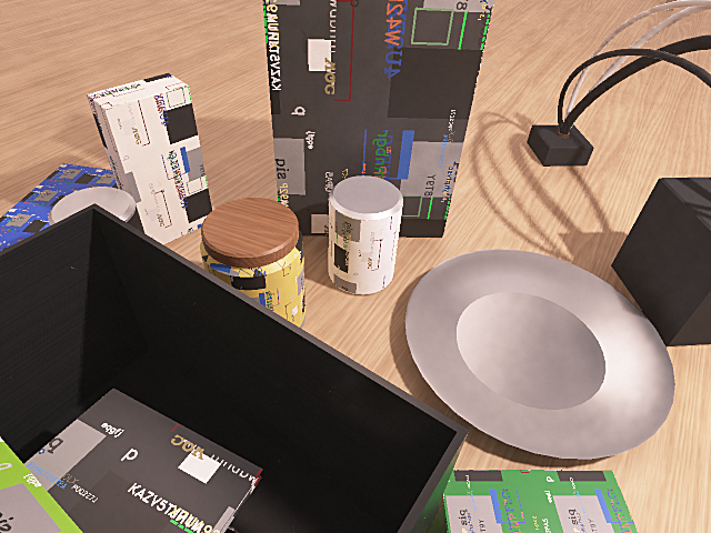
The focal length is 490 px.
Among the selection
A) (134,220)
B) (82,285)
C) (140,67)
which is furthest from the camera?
(140,67)

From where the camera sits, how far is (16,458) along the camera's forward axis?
239mm

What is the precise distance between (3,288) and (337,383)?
0.759 ft

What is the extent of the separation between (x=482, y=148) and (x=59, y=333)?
0.643 metres

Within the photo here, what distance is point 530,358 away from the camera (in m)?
0.479

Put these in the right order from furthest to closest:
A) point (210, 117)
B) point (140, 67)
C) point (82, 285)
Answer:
point (140, 67) → point (210, 117) → point (82, 285)

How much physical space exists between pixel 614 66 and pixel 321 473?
63.2 cm

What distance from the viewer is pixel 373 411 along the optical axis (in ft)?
0.901

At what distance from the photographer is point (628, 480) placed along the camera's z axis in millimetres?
398

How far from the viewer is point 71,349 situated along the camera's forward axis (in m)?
0.390

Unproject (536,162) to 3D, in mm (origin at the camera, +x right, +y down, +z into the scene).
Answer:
(281, -162, 761)

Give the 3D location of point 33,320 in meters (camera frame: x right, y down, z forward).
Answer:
(-0.231, 0.039, 0.351)

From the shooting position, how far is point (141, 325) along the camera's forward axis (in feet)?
1.436

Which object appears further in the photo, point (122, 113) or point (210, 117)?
point (210, 117)

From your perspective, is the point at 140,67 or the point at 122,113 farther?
the point at 140,67

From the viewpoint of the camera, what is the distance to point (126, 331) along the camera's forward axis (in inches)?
16.96

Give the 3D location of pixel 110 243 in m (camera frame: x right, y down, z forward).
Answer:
(-0.186, -0.017, 0.371)

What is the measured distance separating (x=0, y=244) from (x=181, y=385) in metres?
0.296

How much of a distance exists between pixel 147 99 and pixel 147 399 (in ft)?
0.930

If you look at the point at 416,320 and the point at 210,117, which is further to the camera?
the point at 210,117

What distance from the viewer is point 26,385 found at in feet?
1.211

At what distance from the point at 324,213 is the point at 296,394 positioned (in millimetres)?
297

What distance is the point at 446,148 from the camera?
0.528 metres
